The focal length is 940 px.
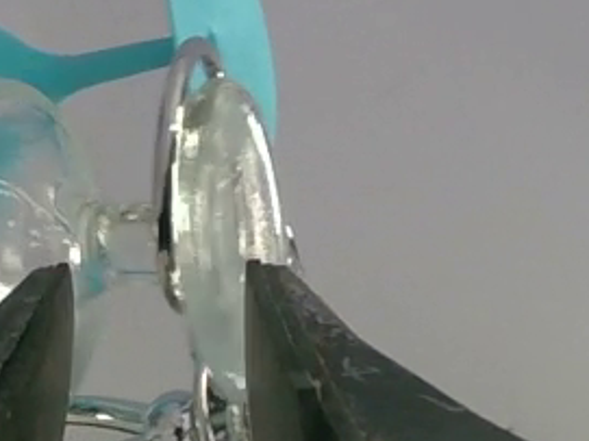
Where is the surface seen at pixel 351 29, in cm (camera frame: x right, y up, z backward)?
(3.5, 12.6, -61.9)

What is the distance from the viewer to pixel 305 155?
672 mm

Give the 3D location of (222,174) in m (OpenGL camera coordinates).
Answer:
(-0.012, 0.007, -0.144)

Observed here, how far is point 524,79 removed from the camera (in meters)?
0.640

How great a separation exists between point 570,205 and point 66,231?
59.2 centimetres

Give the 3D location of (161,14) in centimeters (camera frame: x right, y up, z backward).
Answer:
(-8.9, 13.7, -60.9)

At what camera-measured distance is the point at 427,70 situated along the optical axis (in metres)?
0.636

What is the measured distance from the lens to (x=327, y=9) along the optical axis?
0.611 metres

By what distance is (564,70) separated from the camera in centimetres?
63.7

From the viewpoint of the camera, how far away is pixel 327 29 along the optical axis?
61.8cm

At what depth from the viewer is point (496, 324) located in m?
0.762

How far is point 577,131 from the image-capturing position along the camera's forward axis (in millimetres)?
663

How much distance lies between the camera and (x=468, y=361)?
0.785 m
